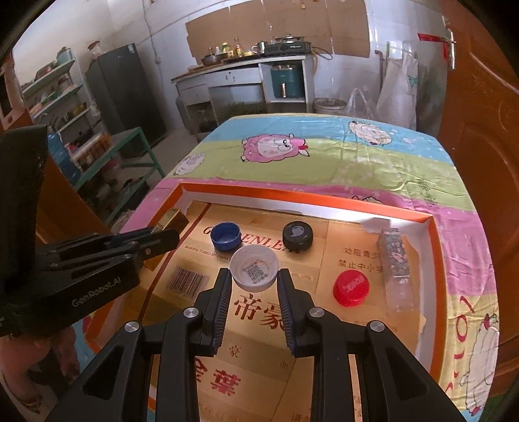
Which way would a fan aimed from the white bottle cap near (254,266) at the red cap near (350,287) push the air, right or left as seen by the camera?
Answer: Right
Which side, right or left, should the arm veer to deliberately nudge the gold case near (173,218)?
Answer: Left
Reading the photo left to right like a line of English text, do you come to the gold case near (173,218) before or after the photo's centre?
Answer: Before
Stitching this image onto the left end of a panorama, would the red cap near (350,287) sit nearer the stitch line than the far edge?
Answer: Yes
